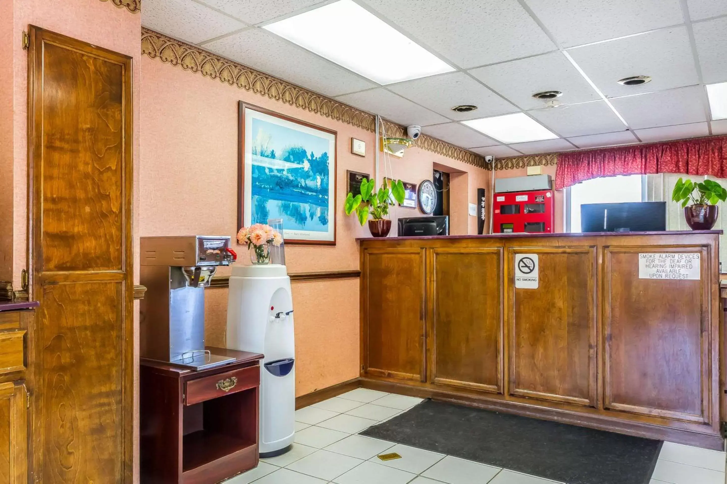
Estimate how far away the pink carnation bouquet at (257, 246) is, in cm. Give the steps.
Opposite edges: (236, 242), (283, 242)
Physical size ≈ 30.4 cm
Apparent size = 283 - 236 = 47 px
Focal length ≈ 500 px
Distance from the camera = focal length × physical size / apparent size = 500 × 30.4 / 47 = 323.4 cm
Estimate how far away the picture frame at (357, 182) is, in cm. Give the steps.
Opposite edges: (353, 171), (353, 196)
Physical size ≈ 24.2 cm
Apparent size = 196 - 171 = 25 px
Distance from the camera = focal length × physical size / apparent size = 500 × 24.2 / 25 = 484.0 cm
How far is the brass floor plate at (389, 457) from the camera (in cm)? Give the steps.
Opposite edges: (378, 458), (400, 455)
Physical size ≈ 13.6 cm
Apparent size = √((400 - 378)² + (458 - 455)²) = 22 px
Distance from the camera = focal length × physical size / apparent size = 500 × 13.6 / 22 = 309.1 cm
